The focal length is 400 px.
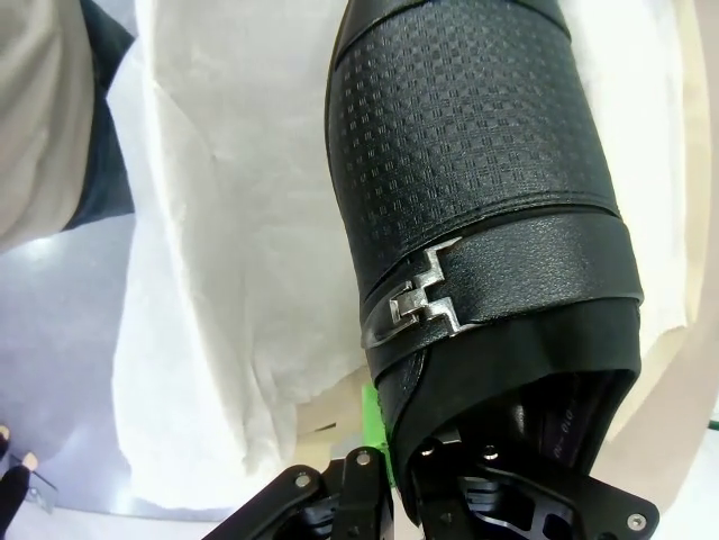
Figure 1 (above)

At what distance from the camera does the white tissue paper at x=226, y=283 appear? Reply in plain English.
9.5 in.

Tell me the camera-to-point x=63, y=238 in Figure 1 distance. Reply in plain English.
Somewhere near 43.4 in.

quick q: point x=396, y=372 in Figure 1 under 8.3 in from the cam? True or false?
true

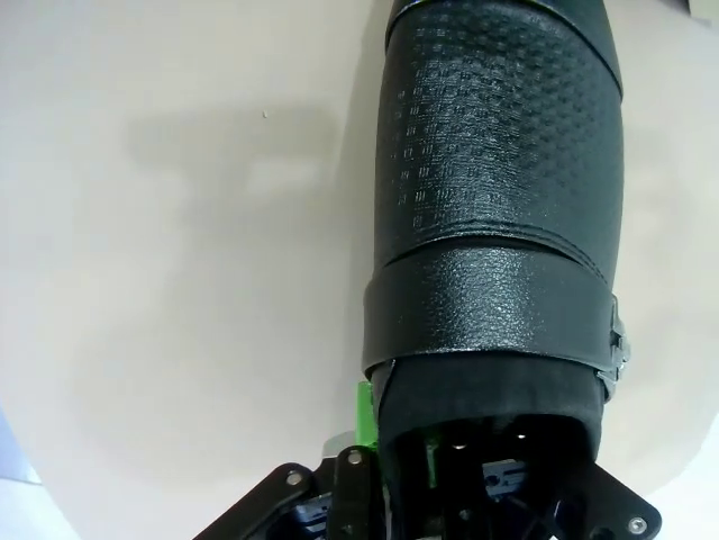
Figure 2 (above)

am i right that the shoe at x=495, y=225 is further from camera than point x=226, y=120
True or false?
false

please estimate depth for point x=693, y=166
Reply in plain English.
Roughly 7.3 in.

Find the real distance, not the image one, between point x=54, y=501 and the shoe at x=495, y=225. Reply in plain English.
About 11.4 in.

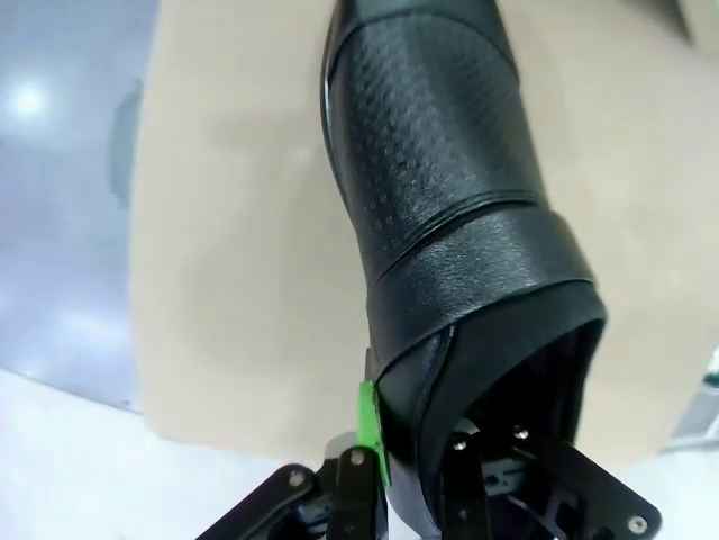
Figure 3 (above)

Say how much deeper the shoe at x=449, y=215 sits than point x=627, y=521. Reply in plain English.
That's about 1.5 in.

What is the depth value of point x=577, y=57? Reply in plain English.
The depth is 8.9 in.

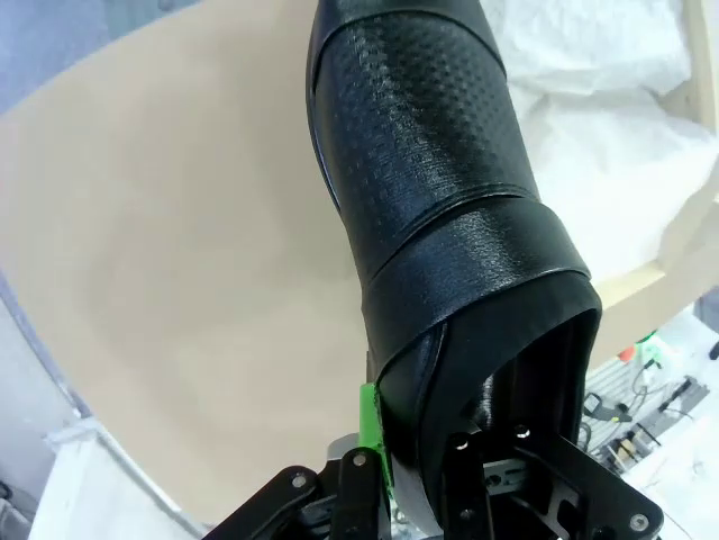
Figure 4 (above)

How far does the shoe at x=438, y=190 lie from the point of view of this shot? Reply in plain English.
The shoe at x=438, y=190 sits about 4.2 in away.

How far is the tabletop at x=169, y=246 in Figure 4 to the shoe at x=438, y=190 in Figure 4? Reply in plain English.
About 12.5 in.

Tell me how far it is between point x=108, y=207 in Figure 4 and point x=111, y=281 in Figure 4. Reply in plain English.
My estimate is 3.0 in.

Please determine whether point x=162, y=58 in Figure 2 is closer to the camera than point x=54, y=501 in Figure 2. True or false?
true

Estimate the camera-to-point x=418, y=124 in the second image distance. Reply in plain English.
It's about 3.9 in away.

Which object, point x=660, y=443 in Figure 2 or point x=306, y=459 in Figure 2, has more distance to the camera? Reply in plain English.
Point x=660, y=443 in Figure 2 is further away.

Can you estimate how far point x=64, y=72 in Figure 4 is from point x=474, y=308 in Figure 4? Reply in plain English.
approx 15.3 in

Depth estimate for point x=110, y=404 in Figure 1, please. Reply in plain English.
Estimated at 52.5 in.

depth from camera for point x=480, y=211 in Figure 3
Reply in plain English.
Maybe 4.0 in.

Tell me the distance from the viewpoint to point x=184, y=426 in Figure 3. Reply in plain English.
It's 12.8 in away.

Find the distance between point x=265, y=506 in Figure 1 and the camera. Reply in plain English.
It's roughly 3.6 in from the lens.

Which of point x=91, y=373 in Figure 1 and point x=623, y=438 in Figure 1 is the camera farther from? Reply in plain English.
Point x=91, y=373 in Figure 1 is farther.

